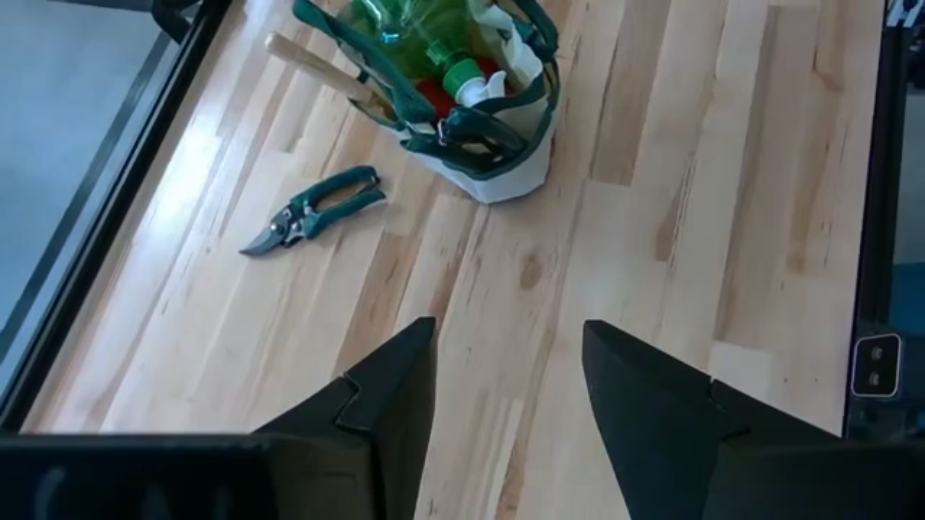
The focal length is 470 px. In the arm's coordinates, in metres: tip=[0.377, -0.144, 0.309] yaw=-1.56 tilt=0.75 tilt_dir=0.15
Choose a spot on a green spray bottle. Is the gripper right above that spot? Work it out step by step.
Green spray bottle: at (467, 75)
Going straight down, the gripper lands at: (528, 425)
Error right in the image ~ -0.026 m
Error up in the image ~ 0.211 m
Image right, in the arm's axes = (cos(yaw), sin(yaw)) = (cos(-1.56), sin(-1.56)) = (0.011, -1.000)
Image up, in the arm's axes = (-sin(yaw), cos(yaw)) = (1.000, 0.011)
Move = error right * image right + error up * image up = -0.026 * (0.011, -1.000) + 0.211 * (1.000, 0.011) = (0.211, 0.028) m
Goal = tip + move = (0.377, -0.144) + (0.211, 0.028) = (0.588, -0.116) m
Distance to move = sqrt(0.211**2 + 0.028**2) = 0.213 m
Lined up (within 0.02 m)? 0.213 >= 0.02, so no
